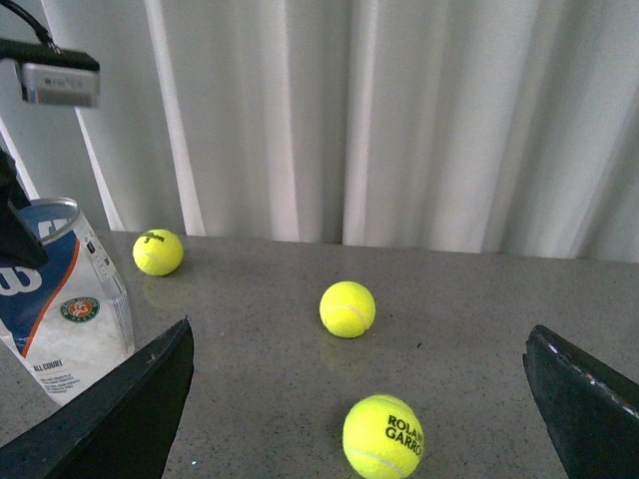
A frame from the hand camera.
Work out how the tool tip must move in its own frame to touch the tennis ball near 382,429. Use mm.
Right by 41 millimetres, down by 209 millimetres, forward by 118 millimetres.

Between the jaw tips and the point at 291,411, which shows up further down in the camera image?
The point at 291,411.

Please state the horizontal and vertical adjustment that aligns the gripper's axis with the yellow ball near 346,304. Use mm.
Right by 22 millimetres, down by 220 millimetres.

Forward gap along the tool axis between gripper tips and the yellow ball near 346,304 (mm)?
286 millimetres.

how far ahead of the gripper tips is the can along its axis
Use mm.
152 millimetres.

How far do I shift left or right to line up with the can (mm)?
Left by 198 millimetres.

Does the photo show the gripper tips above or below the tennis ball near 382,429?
Above.

